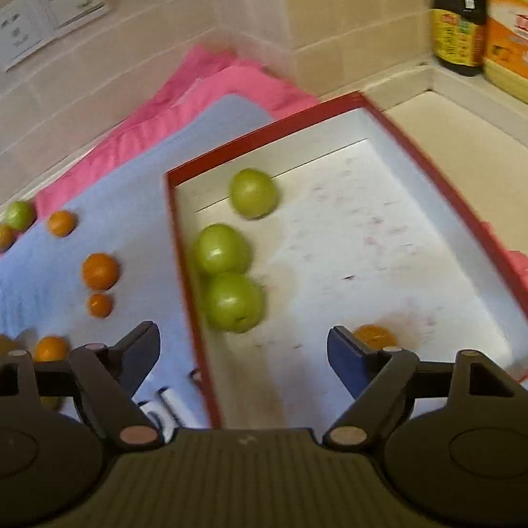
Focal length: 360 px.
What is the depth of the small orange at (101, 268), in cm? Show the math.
True size ~ 4.0 cm
Edge pixels: (101, 252), (101, 290)
Size in pixels = 290 - 252 = 38 px
Depth = focal length * true size / size in pixels = 360 * 4.0 / 38 = 37.9 cm
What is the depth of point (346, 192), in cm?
34.5
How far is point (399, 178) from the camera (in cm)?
32.8
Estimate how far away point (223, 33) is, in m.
0.486
